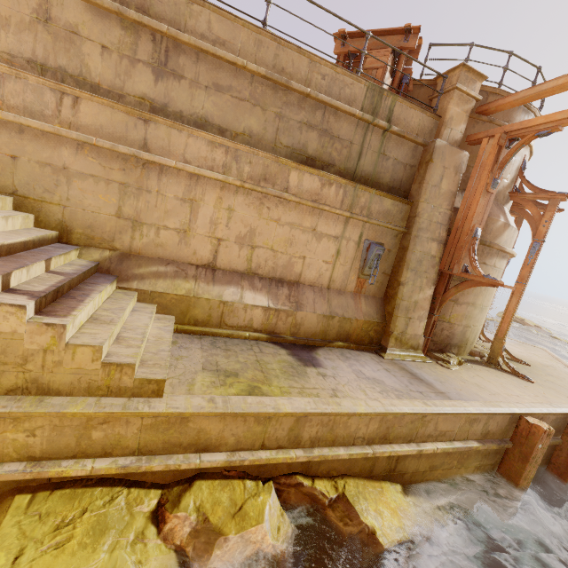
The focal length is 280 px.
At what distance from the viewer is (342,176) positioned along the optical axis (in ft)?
21.4

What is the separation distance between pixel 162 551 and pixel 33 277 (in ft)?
12.0

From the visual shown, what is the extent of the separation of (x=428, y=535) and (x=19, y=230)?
26.6 ft

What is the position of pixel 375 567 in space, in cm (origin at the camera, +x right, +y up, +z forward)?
(136, -419, 420)

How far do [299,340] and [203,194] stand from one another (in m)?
3.68

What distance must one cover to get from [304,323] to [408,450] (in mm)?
3022

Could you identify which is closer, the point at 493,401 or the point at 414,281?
the point at 493,401

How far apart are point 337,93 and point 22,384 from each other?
7.14 m

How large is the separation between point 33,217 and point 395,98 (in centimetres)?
762

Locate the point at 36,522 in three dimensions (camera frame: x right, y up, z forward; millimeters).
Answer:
(-2536, -2445, 2914)

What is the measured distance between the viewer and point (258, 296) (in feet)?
20.0

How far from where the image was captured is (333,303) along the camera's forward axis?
22.3ft

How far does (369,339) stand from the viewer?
7168mm

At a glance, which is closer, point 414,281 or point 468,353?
point 414,281

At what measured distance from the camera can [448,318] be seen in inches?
313

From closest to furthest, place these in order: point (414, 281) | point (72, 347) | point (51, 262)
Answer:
1. point (72, 347)
2. point (51, 262)
3. point (414, 281)

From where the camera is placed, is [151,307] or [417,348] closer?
[151,307]

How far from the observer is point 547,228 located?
762 centimetres

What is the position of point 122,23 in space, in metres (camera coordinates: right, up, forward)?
(-2.69, 4.33, 4.72)

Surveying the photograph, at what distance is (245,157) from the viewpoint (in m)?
5.62

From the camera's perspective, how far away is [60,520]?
2979 mm

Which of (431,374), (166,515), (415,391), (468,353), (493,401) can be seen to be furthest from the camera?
(468,353)

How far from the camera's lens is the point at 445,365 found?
287 inches
